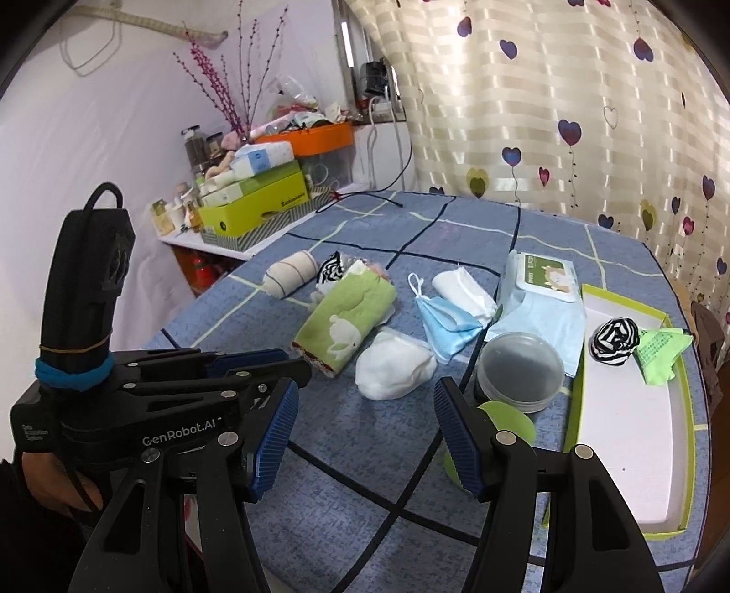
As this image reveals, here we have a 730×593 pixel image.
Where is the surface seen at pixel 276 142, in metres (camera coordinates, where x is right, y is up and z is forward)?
(-0.226, 0.433, 0.608)

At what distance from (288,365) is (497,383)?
14.2 cm

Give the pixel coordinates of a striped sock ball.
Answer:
(614, 340)

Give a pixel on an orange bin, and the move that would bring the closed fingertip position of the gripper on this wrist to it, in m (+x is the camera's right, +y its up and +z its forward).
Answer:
(315, 135), offset (-0.132, 0.507, 0.514)

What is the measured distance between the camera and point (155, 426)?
0.075m

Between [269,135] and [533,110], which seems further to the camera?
[269,135]

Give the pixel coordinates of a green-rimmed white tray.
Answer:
[634,434]

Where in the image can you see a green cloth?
[662, 351]

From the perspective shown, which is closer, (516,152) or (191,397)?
(191,397)

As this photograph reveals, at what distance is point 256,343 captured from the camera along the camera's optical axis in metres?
0.328

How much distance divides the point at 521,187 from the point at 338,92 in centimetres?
61.8

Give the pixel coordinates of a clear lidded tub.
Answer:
(520, 370)

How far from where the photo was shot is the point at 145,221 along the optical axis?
0.830 meters

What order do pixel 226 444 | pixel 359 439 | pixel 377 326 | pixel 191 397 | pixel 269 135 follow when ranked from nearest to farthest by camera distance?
pixel 226 444 → pixel 191 397 → pixel 359 439 → pixel 377 326 → pixel 269 135

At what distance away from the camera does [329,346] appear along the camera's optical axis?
258mm

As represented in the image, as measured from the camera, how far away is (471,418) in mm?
87

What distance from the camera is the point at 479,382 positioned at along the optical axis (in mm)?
189

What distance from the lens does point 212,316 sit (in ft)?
1.262

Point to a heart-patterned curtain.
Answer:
[570,114]

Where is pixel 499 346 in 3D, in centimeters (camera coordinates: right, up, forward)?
(10.6, -2.8, 20.0)

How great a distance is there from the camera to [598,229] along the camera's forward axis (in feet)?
1.451

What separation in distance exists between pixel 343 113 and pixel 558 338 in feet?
2.699

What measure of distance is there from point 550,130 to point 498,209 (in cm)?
26.3
